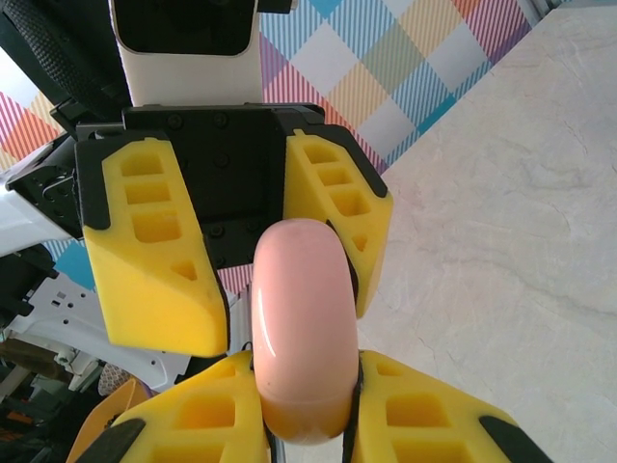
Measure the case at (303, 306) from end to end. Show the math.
Actual size ≈ 4.3 cm
Endpoints: (300, 219), (308, 443)
Size in pixels = sqrt((308 - 300)^2 + (443 - 219)^2) = 224 px
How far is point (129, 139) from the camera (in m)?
0.113
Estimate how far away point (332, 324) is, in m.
0.067
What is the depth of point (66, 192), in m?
0.239
